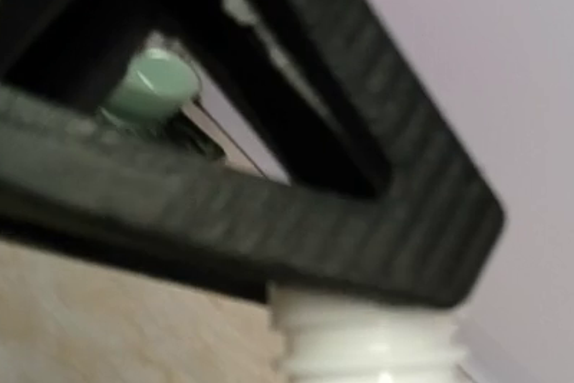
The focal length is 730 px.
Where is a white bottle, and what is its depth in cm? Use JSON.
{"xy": [370, 365], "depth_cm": 8.1}
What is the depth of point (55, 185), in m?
0.066
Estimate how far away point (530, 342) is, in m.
0.664
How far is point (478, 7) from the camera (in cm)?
71.9
